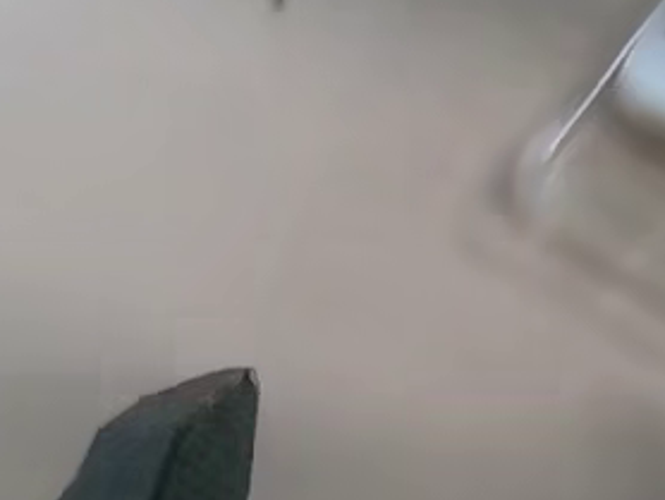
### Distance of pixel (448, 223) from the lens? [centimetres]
14

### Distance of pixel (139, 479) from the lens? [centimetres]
7

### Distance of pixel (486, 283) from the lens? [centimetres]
13

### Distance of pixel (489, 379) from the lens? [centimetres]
12

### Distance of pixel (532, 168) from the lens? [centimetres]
14

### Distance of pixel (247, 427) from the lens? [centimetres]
10

